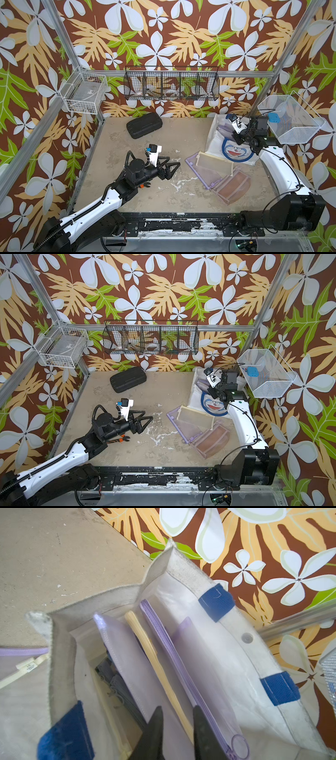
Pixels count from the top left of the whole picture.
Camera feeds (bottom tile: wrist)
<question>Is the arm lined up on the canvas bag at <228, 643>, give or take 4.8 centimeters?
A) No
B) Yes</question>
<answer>A</answer>
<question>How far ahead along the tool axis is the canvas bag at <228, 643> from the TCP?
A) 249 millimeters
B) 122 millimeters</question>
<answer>B</answer>
